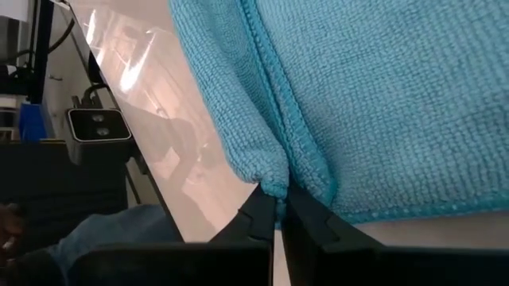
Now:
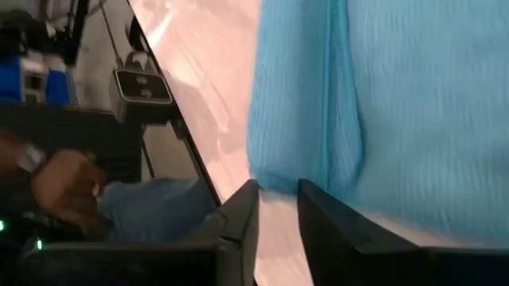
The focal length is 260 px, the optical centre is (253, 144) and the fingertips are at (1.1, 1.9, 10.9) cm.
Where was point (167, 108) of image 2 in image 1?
[126, 143]
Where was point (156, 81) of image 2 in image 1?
[113, 117]
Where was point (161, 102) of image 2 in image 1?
[119, 138]
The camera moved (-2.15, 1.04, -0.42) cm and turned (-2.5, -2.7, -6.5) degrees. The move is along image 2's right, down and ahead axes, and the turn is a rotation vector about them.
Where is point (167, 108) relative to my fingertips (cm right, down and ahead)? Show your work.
Same point in image 1: (126, 143)
Lens distortion: small
Corrected for the turn = (126, 143) rotated by (2.5, 2.7, 6.5) degrees = (142, 118)
Shift in x = 142 - 167 = -25 px
Pixels from centre = 142 - 253 = -111 px
Depth = (focal length * move right - pixels from centre * move ahead) / shift = (260 * (-2.15) - (-111) * (-0.42)) / (-25) = (-559 - 46.62) / (-25) = -605.62 / (-25) = 24.2 cm
Right of the camera = (x - centre x) * depth / focal length = (167 - 253) * 24.2 / 260 = -8.0 cm
Down from the camera = (y - centre y) * depth / focal length = (108 - 144) * 24.2 / 260 = -3.4 cm
Offset = (right, down, depth) - fingertips = (-8.0, -3.4, 24.2) - (1.1, 1.9, 10.9) = (-9.1, -5.3, 13.3) cm
If I closed now, would that point be between the fingertips? no
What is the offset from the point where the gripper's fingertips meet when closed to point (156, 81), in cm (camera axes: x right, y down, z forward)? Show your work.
Same point in image 1: (113, 117)
Lens distortion: small
Corrected for the turn = (113, 117) rotated by (2.5, 2.7, 6.5) degrees = (132, 91)
Shift in x = 132 - 156 = -24 px
Pixels from centre = 132 - 253 = -121 px
Depth = (focal length * move right - pixels from centre * move ahead) / shift = (260 * (-2.15) - (-121) * (-0.42)) / (-24) = (-559 - 50.82) / (-24) = -609.82 / (-24) = 25.4 cm
Right of the camera = (x - centre x) * depth / focal length = (156 - 253) * 25.4 / 260 = -9.5 cm
Down from the camera = (y - centre y) * depth / focal length = (81 - 144) * 25.4 / 260 = -6.2 cm
Offset = (right, down, depth) - fingertips = (-9.5, -6.2, 25.4) - (1.1, 1.9, 10.9) = (-10.6, -8.1, 14.5) cm
If I closed now, would that point be between the fingertips? no
